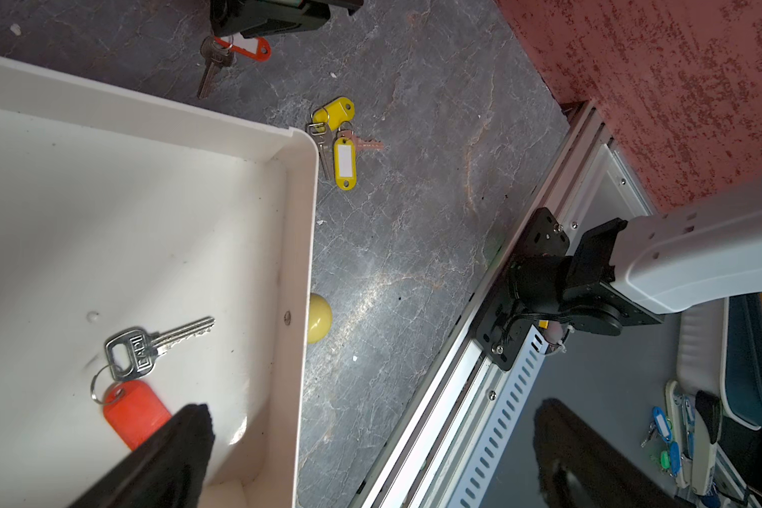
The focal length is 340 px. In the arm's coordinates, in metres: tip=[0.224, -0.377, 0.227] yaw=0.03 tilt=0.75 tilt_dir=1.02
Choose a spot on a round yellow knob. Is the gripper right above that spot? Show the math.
Round yellow knob: at (320, 311)
Going straight down, the gripper lands at: (277, 341)
Offset right in the image: about 0.022 m
Offset up in the image: about 0.017 m
Image right, in the arm's axes = (cos(yaw), sin(yaw)) = (cos(0.03), sin(0.03)) = (1.000, 0.030)
Image up, in the arm's axes = (-sin(yaw), cos(yaw)) = (-0.030, 1.000)
Move = offset right * image right + offset up * image up = 0.022 * (1.000, 0.030) + 0.017 * (-0.030, 1.000) = (0.021, 0.018) m
Goal = tip + move = (0.224, -0.377) + (0.021, 0.018) = (0.245, -0.359) m
Length of the move = sqrt(0.021^2 + 0.018^2) = 0.028 m
Lined up (within 0.02 m)? 0.028 >= 0.02, so no
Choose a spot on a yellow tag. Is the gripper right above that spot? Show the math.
Yellow tag: at (343, 143)
Going straight down, the gripper lands at: (277, 341)
Offset right in the image: about 0.076 m
Offset up in the image: about 0.158 m
Image right, in the arm's axes = (cos(yaw), sin(yaw)) = (cos(0.03), sin(0.03)) = (1.000, 0.030)
Image up, in the arm's axes = (-sin(yaw), cos(yaw)) = (-0.030, 1.000)
Move = offset right * image right + offset up * image up = 0.076 * (1.000, 0.030) + 0.158 * (-0.030, 1.000) = (0.071, 0.160) m
Goal = tip + move = (0.224, -0.377) + (0.071, 0.160) = (0.295, -0.217) m
Length of the move = sqrt(0.071^2 + 0.160^2) = 0.175 m
Lined up (within 0.02 m)? 0.175 >= 0.02, so no
